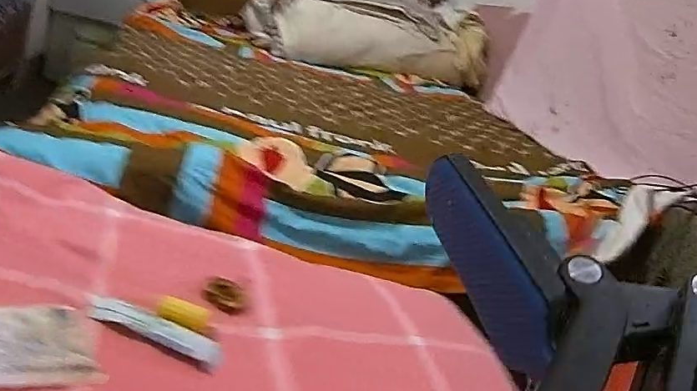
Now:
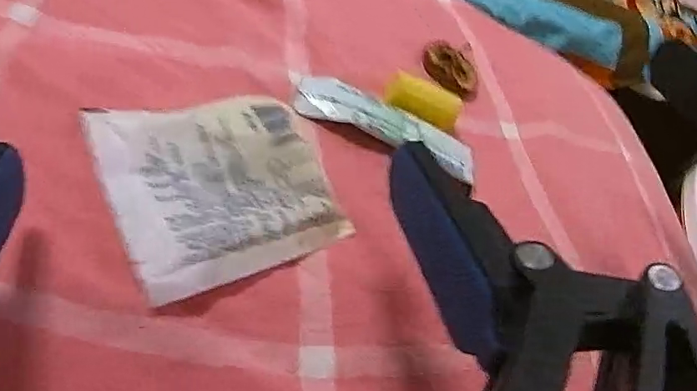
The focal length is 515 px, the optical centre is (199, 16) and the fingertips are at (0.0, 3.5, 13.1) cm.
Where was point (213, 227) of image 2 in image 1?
[14, 360]
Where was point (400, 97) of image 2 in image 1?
[162, 311]
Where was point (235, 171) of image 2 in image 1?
[33, 337]
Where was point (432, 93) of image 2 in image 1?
[188, 309]
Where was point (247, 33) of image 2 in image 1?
[67, 271]
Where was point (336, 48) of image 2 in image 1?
[130, 282]
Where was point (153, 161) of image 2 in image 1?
out of view
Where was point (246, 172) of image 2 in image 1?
[40, 339]
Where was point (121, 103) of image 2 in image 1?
out of view
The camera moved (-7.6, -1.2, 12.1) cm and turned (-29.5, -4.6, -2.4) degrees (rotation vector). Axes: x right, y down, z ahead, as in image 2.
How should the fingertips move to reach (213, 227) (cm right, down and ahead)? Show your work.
Same point in image 1: (14, 360)
Lens distortion: too large to triangulate
Depth ≈ 12.2 cm
Right of the camera ≈ 0.3 cm
Down from the camera ≈ 5.3 cm
From the fingertips = (right, down, depth) − fingertips = (0.3, 5.3, 12.2) − (0.0, 3.5, 13.1) = (0.3, 1.8, -0.9) cm
Would the fingertips close on that exact spot? maybe
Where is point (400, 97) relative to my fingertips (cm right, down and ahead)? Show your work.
Same point in image 1: (162, 311)
Lens distortion: too large to triangulate
Depth ≈ 17.7 cm
Right of the camera ≈ 7.4 cm
Down from the camera ≈ 3.0 cm
From the fingertips = (right, down, depth) − fingertips = (7.4, 3.0, 17.7) − (0.0, 3.5, 13.1) = (7.4, -0.5, 4.6) cm
Would the fingertips close on that exact spot? no
